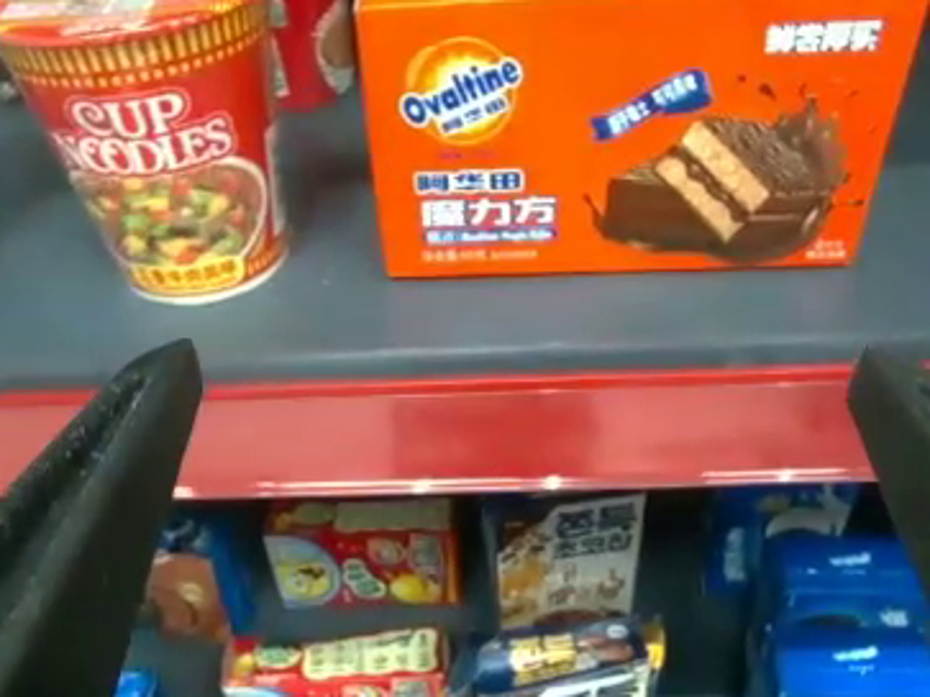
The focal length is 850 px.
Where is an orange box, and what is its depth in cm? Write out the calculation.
Position in the image: (636, 106)
Edges: (367, 120), (895, 105)
Size in the image = √((895 − 367)² + (120 − 105)²) = 528 px
Physical size ≈ 17.1 cm
Distance from the camera = focal length × physical size / size in the image = 850 × 17.1 / 528 = 27.5 cm
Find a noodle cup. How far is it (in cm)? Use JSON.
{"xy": [131, 116], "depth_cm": 26.3}
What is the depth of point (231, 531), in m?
0.625
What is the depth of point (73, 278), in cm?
33.6
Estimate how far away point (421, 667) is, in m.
0.563
